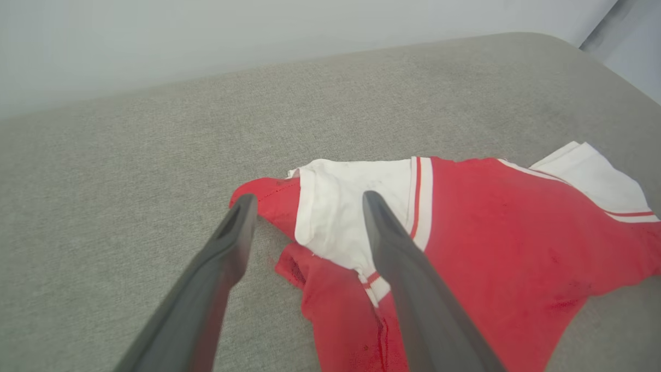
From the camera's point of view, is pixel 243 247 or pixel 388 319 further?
pixel 388 319

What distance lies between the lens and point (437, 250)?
20.1cm

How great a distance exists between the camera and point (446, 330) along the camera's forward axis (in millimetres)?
58

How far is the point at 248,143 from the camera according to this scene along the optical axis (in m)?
0.267

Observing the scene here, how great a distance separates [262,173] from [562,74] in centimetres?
48.5

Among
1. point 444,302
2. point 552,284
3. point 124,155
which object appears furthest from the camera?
point 124,155

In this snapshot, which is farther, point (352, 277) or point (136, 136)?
point (136, 136)

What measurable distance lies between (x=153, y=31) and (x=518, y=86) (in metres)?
0.563

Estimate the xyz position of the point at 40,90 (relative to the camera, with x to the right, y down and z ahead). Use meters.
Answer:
(-0.488, -0.161, 0.406)

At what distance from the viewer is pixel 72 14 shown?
13.74 inches

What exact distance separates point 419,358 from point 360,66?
373mm

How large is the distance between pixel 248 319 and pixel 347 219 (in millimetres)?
98

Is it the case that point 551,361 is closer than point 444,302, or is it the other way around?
point 444,302

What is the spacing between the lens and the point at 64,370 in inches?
6.12

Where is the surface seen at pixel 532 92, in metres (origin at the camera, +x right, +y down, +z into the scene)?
(0.277, -0.129, 0.364)

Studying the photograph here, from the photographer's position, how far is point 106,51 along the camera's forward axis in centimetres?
40.5

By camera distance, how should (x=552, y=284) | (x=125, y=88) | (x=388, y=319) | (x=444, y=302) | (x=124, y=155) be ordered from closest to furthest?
(x=444, y=302) < (x=388, y=319) < (x=552, y=284) < (x=124, y=155) < (x=125, y=88)

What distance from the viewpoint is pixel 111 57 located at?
41.4 centimetres

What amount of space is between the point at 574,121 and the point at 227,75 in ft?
1.486

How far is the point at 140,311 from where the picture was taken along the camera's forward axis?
0.178 meters

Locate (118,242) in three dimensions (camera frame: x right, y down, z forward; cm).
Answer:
(-16.8, 4.5, 20.2)

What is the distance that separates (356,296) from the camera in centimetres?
16.4

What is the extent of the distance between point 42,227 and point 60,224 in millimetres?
15
